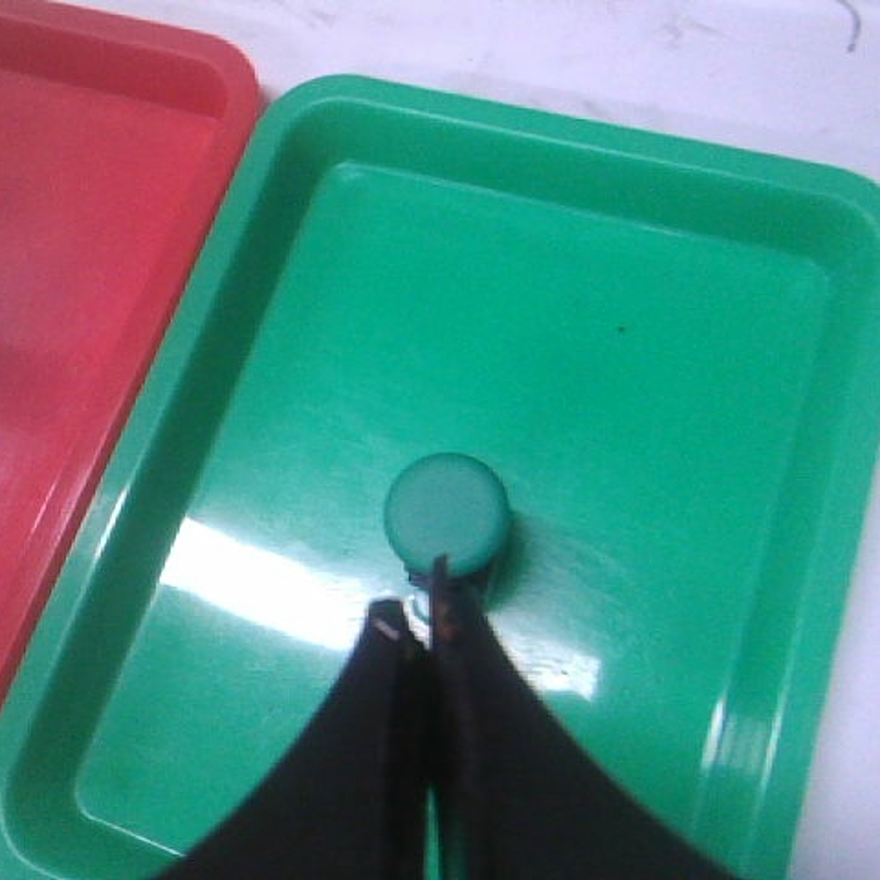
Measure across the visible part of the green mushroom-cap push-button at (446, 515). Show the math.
True size: about 3.7 cm
Opposite edges: (385, 515), (510, 515)
Size in the image = 510 - 385 = 125 px
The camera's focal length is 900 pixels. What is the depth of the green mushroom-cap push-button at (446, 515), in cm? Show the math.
Depth = focal length * true size / size in the image = 900 * 3.7 / 125 = 26.6 cm
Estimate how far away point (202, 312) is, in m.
0.35
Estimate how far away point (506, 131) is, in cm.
35.6
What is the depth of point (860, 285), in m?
0.33
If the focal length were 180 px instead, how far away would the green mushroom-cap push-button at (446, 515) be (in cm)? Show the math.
Depth = focal length * true size / size in the image = 180 * 3.7 / 125 = 5.3 cm
